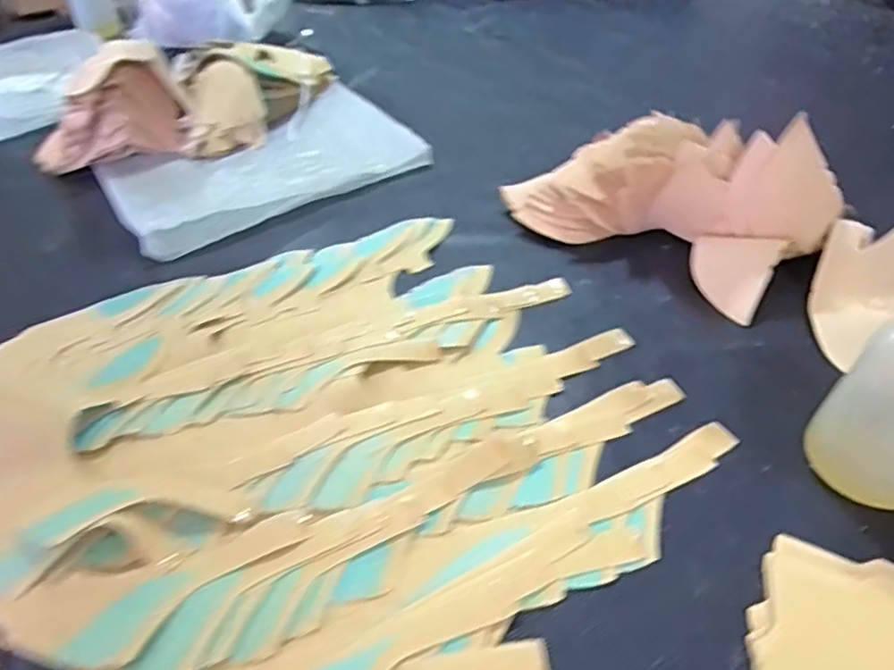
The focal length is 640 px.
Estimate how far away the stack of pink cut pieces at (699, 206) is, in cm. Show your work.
Endpoints: (504, 204), (845, 204)
True size: about 27.2 cm
Size in pixels = 845 - 504 = 341 px
Depth = focal length * true size / size in pixels = 640 * 27.2 / 341 = 51.0 cm
